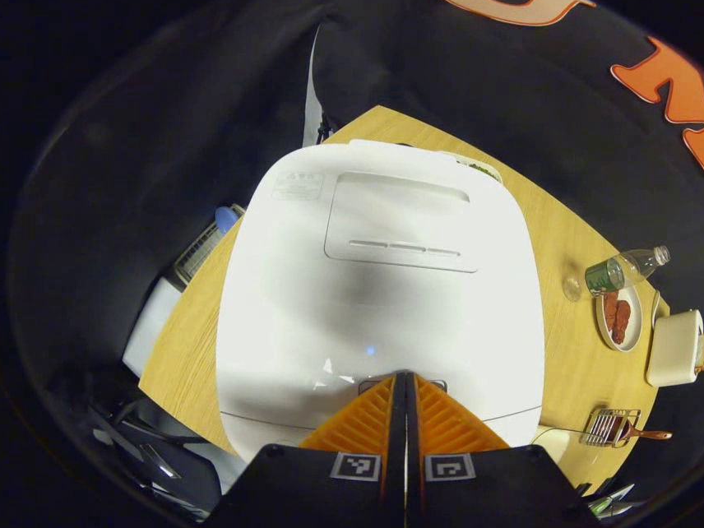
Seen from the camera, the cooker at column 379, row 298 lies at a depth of 15.6cm.
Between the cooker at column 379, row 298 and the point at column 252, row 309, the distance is 7.9cm.
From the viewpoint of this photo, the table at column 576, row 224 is 42.4cm away.
